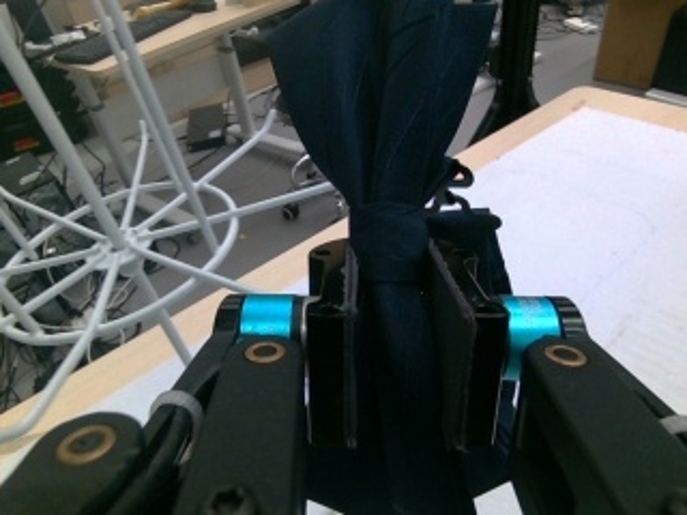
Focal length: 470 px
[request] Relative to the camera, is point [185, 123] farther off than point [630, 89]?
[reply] yes
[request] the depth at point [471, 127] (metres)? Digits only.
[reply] 2.04
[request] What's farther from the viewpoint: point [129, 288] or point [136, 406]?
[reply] point [129, 288]
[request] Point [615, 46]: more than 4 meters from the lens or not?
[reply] no
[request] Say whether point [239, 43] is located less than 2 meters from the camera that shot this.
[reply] no
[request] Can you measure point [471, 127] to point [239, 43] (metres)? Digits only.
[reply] 1.37
